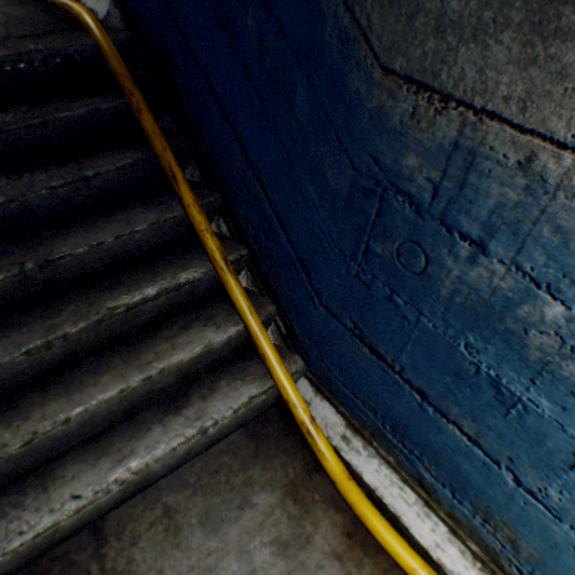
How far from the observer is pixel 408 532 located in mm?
2062

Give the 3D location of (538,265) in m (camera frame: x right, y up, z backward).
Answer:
(0.61, 0.06, -1.28)

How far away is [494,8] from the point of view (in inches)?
43.1

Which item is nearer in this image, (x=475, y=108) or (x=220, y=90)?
(x=475, y=108)

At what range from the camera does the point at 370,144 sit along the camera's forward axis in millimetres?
1502

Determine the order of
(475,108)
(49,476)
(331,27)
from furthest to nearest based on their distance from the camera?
1. (49,476)
2. (331,27)
3. (475,108)

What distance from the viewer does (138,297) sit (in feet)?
6.57

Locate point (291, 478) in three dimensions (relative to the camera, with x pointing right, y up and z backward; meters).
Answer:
(0.00, -0.82, -2.14)

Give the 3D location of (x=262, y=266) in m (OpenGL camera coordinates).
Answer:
(-0.13, 0.10, -2.28)

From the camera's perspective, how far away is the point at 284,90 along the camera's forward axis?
168 cm

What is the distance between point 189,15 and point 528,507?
7.18 feet

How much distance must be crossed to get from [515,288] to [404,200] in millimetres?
389

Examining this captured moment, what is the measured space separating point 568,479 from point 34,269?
194 centimetres

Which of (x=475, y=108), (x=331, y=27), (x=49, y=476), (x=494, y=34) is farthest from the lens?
(x=49, y=476)

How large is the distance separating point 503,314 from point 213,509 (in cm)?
136

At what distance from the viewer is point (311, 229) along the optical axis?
1.89 metres

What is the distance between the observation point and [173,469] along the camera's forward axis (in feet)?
6.72

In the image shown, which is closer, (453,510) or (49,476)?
(49,476)

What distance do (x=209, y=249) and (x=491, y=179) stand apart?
4.17 ft

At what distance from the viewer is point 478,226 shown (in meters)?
1.36

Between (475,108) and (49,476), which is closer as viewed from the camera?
(475,108)

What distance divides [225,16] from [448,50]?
3.13 feet

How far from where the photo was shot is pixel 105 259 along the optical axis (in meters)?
2.03
